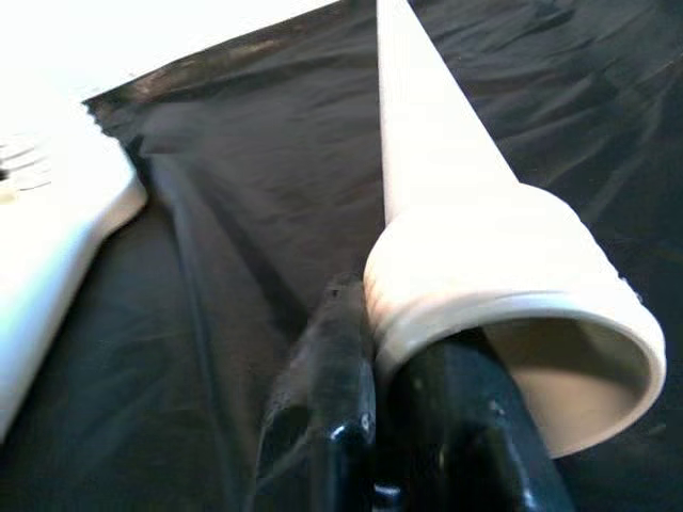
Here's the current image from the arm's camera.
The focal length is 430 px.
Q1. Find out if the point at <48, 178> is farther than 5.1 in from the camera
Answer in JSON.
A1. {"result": true}

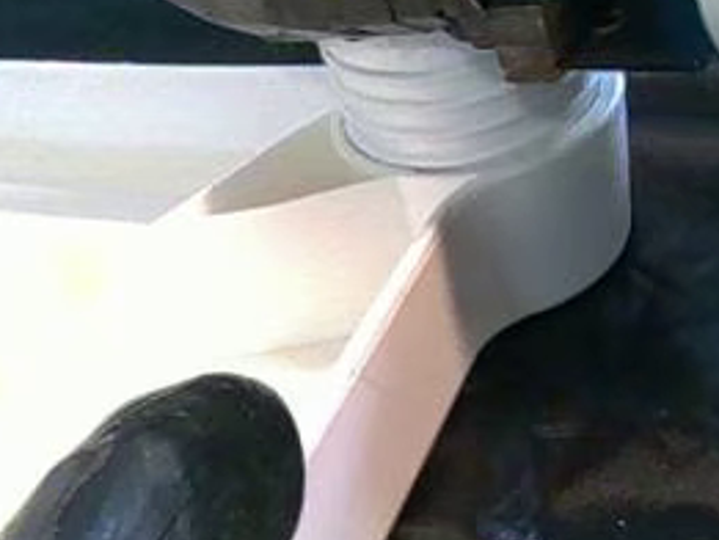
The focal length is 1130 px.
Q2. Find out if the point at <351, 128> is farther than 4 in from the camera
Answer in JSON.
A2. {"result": true}

